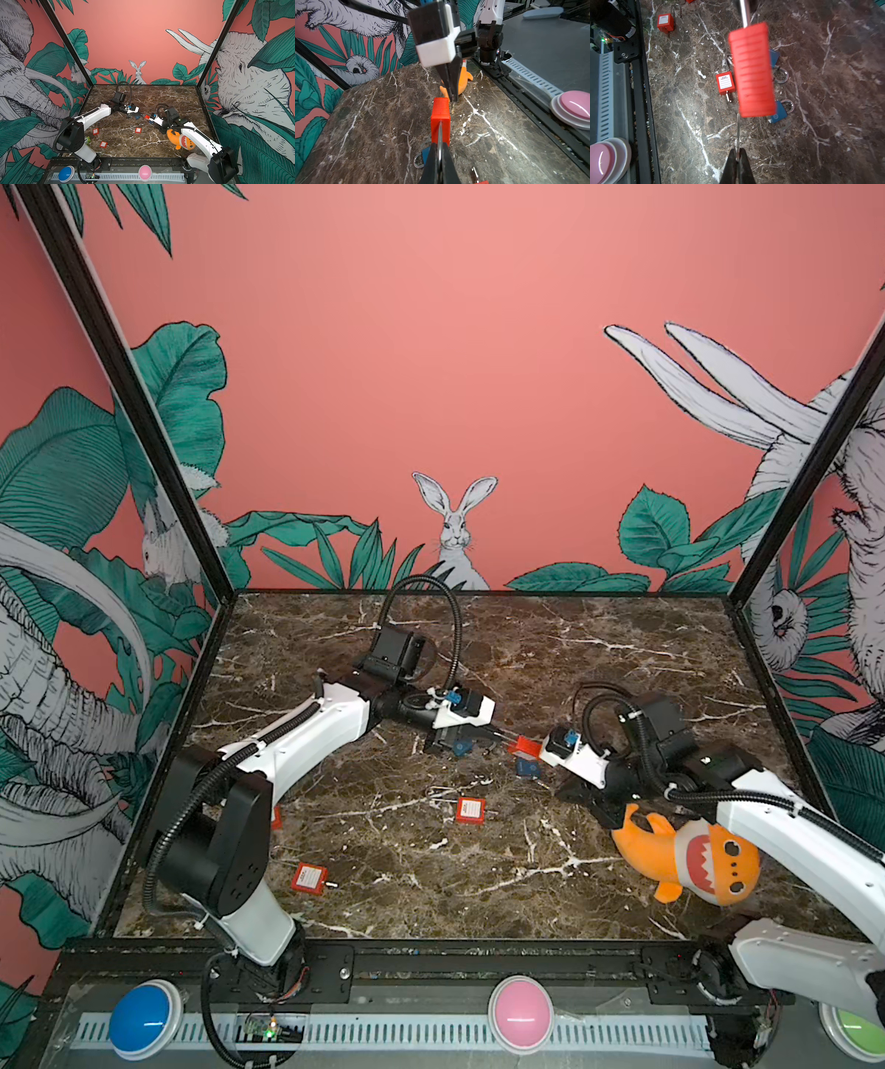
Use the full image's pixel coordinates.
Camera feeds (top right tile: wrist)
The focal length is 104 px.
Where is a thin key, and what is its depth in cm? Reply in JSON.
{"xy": [738, 130], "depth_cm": 22.4}
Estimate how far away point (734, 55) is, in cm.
5.6
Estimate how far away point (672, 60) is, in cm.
29.3
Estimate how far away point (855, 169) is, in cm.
20.3
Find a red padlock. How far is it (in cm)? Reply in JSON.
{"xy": [750, 71], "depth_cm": 5.6}
